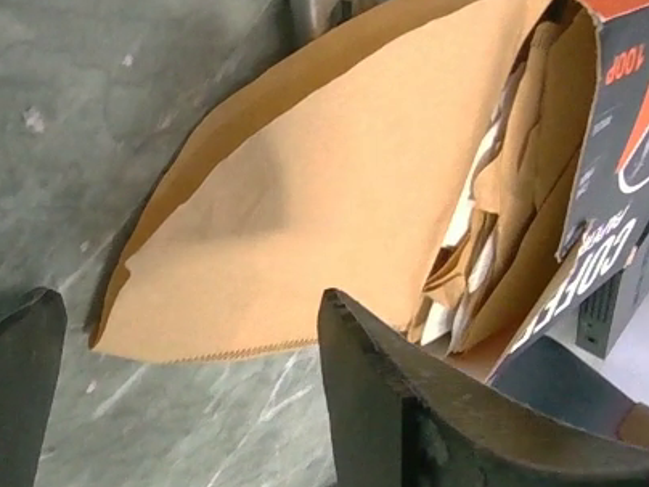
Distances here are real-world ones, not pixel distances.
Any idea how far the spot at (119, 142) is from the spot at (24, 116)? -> 0.024 m
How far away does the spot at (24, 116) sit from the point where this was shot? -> 0.121 m
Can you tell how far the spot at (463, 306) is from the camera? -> 0.248 m
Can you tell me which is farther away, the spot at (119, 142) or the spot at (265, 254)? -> the spot at (265, 254)
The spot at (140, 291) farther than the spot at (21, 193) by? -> 0.026 m
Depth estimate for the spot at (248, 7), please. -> 0.154 m
